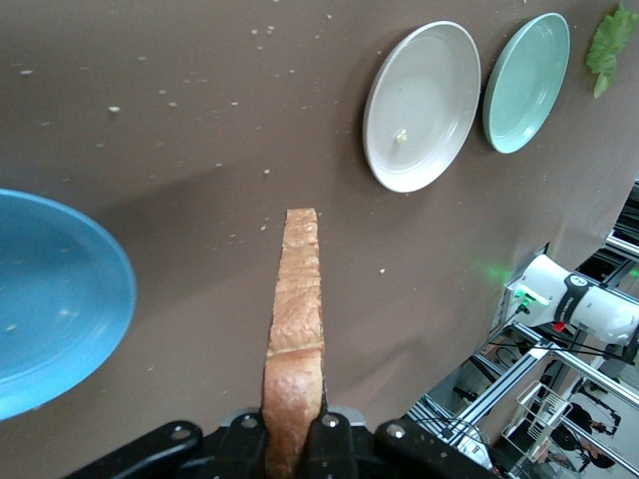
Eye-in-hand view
shallower of the toast located at (x=297, y=311) and the point at (x=354, y=62) ... toast located at (x=297, y=311)
nearer of the point at (x=213, y=116) and the point at (x=555, y=229) ... point at (x=213, y=116)
sensor-to-point at (x=2, y=167) distance (centimetres) ... 26.4
the point at (x=440, y=363) depth (centimetres) ... 95.9
the point at (x=84, y=128) range from camera (centimetres) ... 28.3
